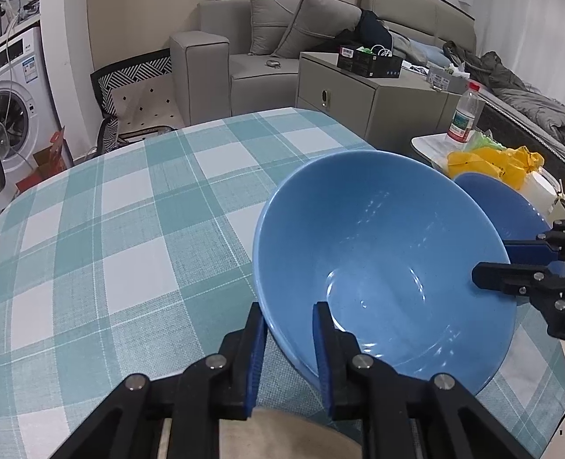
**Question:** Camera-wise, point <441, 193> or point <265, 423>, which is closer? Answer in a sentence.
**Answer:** I'd say point <265, 423>.

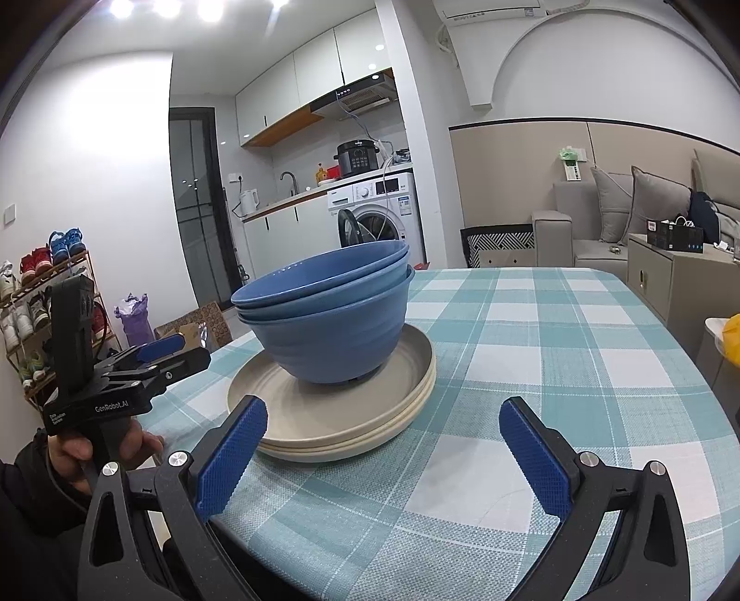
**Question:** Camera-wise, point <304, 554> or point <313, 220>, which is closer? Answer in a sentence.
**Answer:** I'd say point <304, 554>.

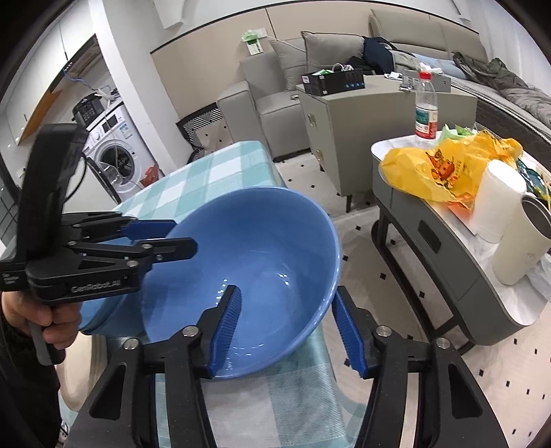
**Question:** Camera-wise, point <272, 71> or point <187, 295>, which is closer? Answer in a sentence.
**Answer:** I'd say point <187, 295>.

